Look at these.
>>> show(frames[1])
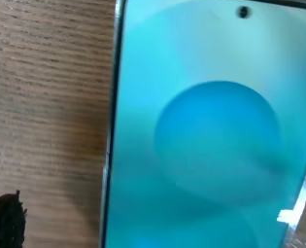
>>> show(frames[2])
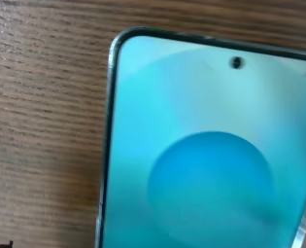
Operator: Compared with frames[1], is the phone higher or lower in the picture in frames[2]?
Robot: lower
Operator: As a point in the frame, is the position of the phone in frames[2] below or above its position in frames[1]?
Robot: below
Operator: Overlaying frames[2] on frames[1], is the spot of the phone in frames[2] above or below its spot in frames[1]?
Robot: below
